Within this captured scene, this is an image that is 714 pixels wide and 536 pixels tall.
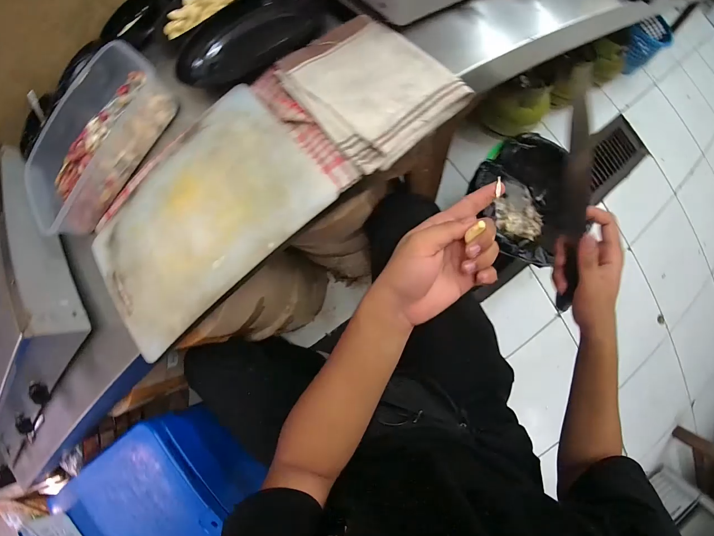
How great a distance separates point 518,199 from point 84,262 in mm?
1050

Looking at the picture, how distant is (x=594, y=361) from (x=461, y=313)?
0.790 ft

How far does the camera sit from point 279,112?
1.271 ft

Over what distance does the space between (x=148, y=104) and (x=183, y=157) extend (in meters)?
0.117

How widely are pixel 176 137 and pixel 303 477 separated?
1.555 ft

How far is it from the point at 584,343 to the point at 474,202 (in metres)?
0.211

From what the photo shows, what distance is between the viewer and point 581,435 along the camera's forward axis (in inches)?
12.27

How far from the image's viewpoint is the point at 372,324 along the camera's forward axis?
1.058ft

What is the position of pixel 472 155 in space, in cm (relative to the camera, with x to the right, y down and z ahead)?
(46.6, -45.5, 127.3)

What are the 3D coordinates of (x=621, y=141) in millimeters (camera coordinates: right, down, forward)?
(1011, -502, 948)

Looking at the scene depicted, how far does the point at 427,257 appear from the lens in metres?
0.292

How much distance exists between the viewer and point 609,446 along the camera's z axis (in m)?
0.286

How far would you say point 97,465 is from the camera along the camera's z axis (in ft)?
1.788

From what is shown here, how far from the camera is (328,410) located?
33.0cm

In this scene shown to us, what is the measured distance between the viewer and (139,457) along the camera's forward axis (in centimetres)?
53.3

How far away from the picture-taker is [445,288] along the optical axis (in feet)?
1.057

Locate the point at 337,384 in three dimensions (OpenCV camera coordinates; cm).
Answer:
(-1.9, 11.6, 33.0)

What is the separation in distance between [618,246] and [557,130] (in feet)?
2.931
